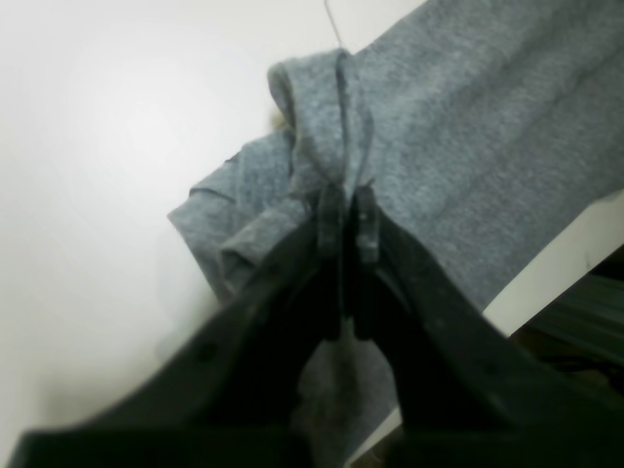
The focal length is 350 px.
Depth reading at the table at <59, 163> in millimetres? approx. 146 millimetres
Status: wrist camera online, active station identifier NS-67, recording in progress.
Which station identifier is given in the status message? NS-67
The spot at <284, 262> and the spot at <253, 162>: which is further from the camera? the spot at <253, 162>
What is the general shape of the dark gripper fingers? The gripper fingers are long and taper towards narrow tips.
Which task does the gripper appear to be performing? The gripper appears to be grasping or folding a piece of cloth.
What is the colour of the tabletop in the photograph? The tabletop is white.
